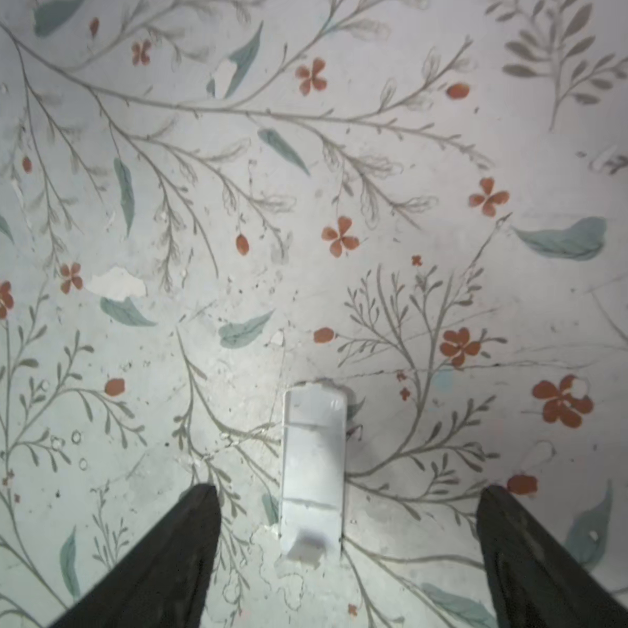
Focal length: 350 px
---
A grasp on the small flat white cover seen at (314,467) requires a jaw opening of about 2.4cm.
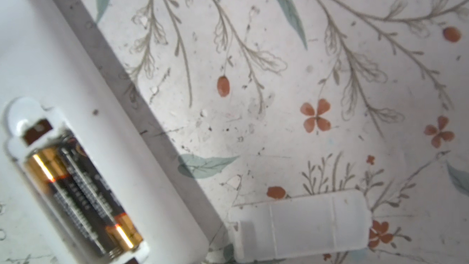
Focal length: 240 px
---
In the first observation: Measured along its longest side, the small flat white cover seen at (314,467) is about 6.5cm.
